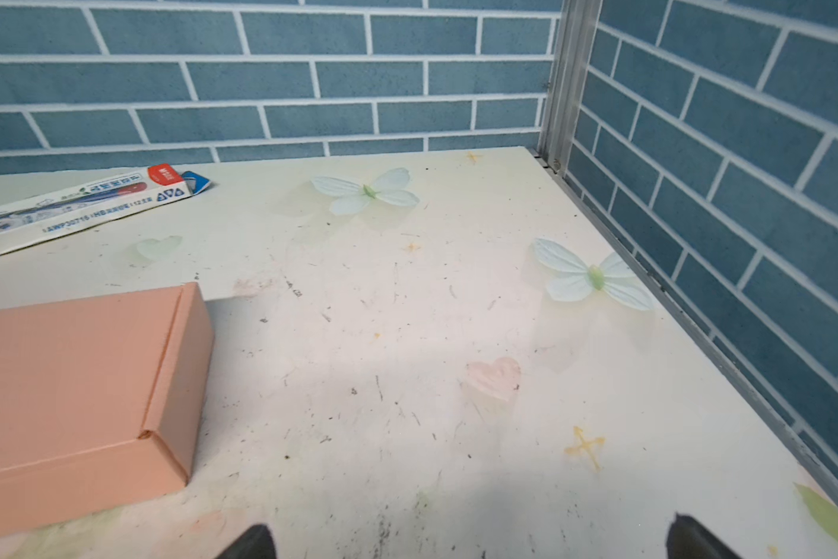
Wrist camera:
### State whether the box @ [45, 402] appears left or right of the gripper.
left

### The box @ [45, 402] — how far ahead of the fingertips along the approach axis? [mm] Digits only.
90

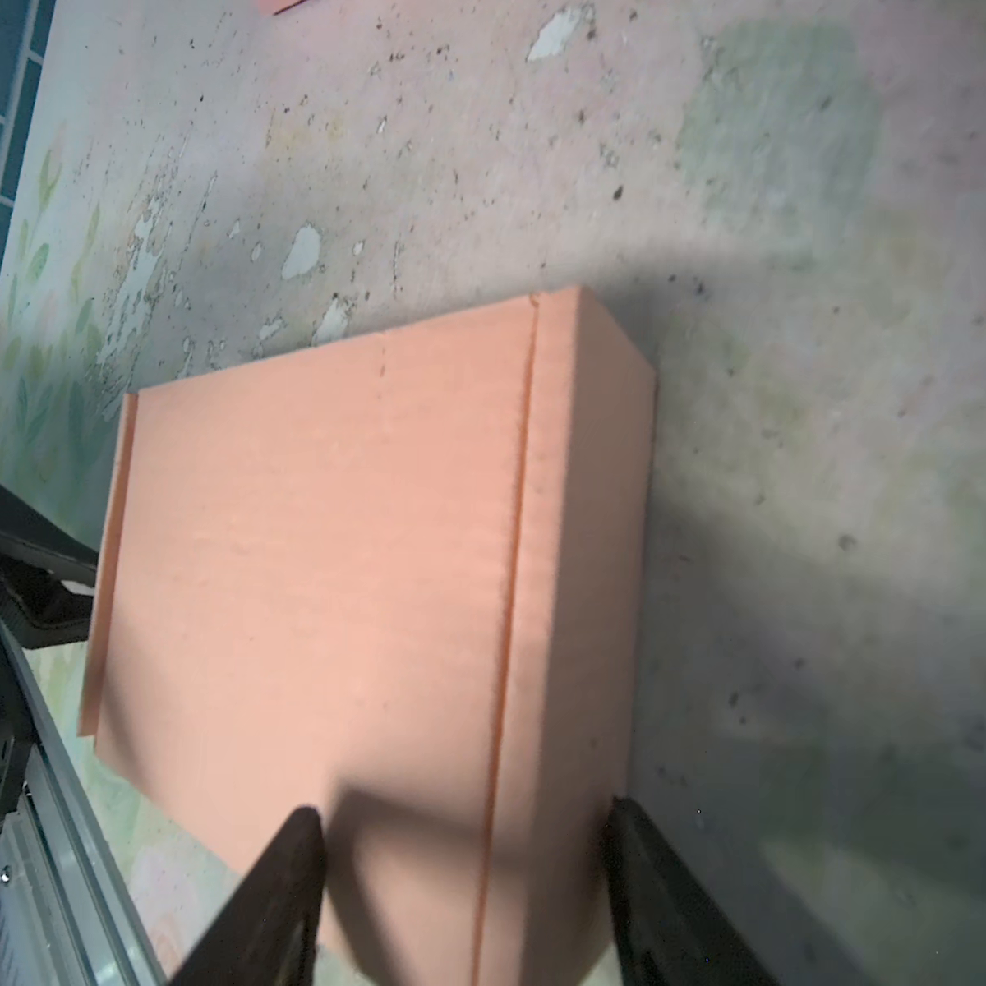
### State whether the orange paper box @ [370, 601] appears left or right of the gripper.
left

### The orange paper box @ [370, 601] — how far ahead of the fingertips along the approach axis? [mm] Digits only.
19

